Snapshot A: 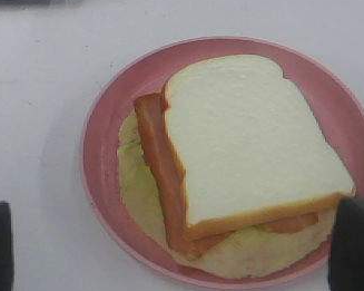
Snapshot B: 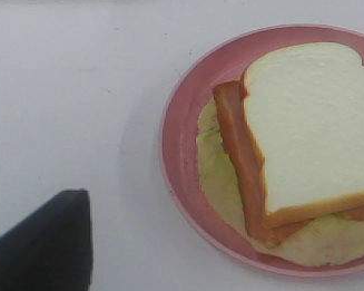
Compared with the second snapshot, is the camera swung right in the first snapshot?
yes
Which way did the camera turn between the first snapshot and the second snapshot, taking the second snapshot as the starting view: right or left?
right
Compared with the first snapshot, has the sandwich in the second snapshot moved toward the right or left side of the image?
right
